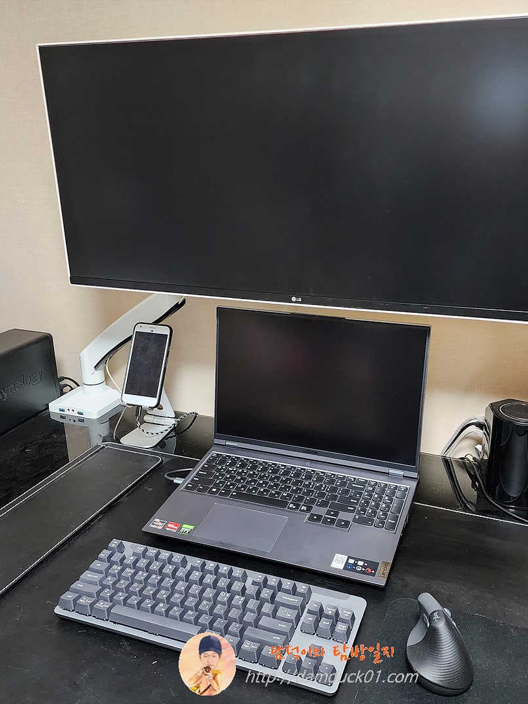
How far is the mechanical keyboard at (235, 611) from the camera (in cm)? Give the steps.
Edges: (85, 570), (351, 648)
True span ≈ 33.3 cm
Span in the image = √((351 − 85)² + (648 − 570)²) = 277 px
Focal length ≈ 620 px
Distance = focal length × true span ÷ span in the image = 620 × 33.3 ÷ 277 = 74.5 cm
